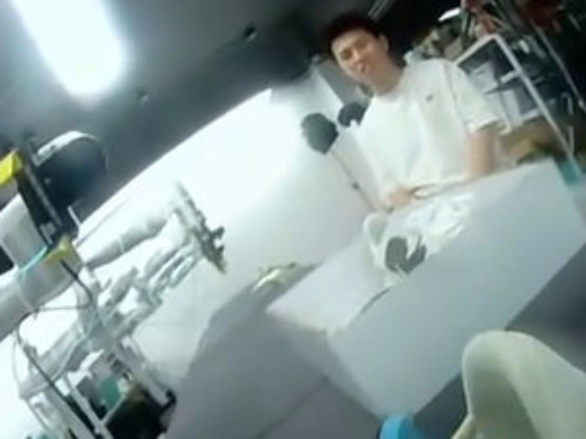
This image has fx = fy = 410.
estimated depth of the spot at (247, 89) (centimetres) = 496
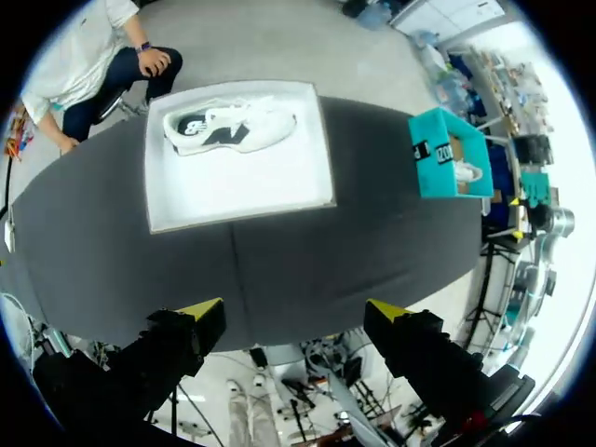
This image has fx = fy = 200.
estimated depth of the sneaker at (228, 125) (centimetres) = 33
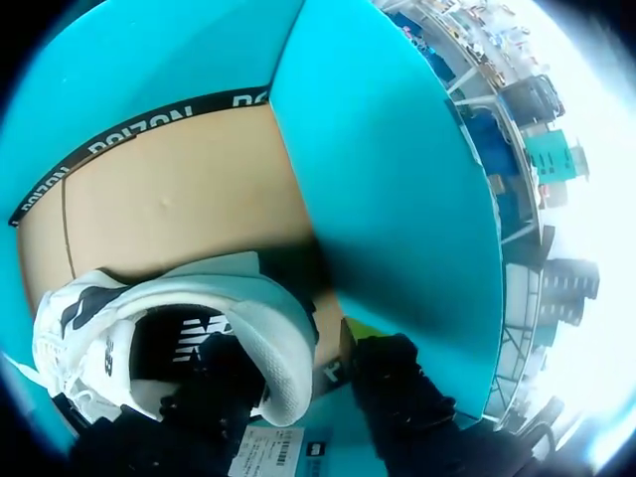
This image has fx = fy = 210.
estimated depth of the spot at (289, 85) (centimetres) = 13
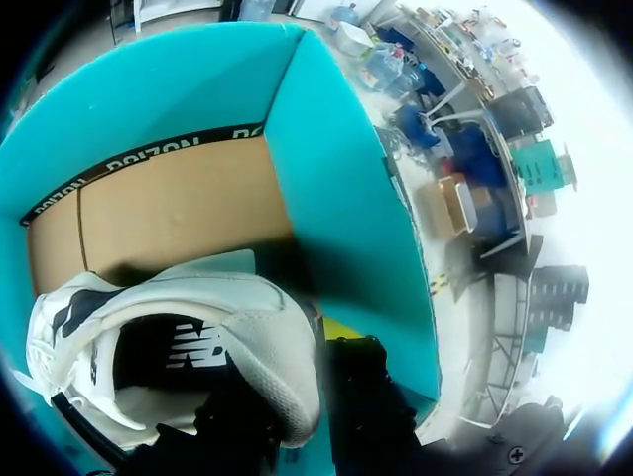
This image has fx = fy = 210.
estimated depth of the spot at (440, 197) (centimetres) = 139
